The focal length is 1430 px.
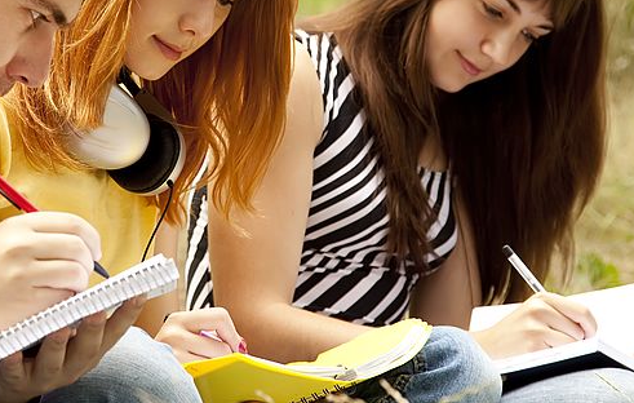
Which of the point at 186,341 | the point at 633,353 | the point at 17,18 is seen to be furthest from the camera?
the point at 633,353

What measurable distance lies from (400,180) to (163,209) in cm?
61

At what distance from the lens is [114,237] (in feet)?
8.32

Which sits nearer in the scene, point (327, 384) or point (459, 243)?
point (327, 384)

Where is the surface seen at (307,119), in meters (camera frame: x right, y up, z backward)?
(-0.02, 0.16, -2.79)

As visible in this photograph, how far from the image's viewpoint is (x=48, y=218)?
1.64 metres

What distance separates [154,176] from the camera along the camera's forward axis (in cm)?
247

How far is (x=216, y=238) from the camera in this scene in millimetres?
2773

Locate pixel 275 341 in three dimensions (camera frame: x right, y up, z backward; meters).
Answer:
(-0.08, -0.26, -2.70)

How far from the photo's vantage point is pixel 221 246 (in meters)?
2.76

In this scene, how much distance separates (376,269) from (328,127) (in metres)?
0.32

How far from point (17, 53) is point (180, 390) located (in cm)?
49

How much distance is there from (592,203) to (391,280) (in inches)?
104

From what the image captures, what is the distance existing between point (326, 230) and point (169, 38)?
714mm

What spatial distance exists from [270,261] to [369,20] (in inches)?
25.7

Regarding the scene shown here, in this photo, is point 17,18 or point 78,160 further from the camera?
point 78,160

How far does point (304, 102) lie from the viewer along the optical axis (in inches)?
110

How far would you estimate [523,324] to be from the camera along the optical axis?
2.66 meters

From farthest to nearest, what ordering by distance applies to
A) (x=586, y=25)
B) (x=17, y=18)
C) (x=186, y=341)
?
1. (x=586, y=25)
2. (x=186, y=341)
3. (x=17, y=18)

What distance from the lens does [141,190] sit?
2486 millimetres

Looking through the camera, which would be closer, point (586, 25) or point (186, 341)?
point (186, 341)

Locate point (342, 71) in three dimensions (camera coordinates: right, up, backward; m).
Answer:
(0.05, 0.27, -3.02)

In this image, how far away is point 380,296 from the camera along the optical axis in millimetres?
3029
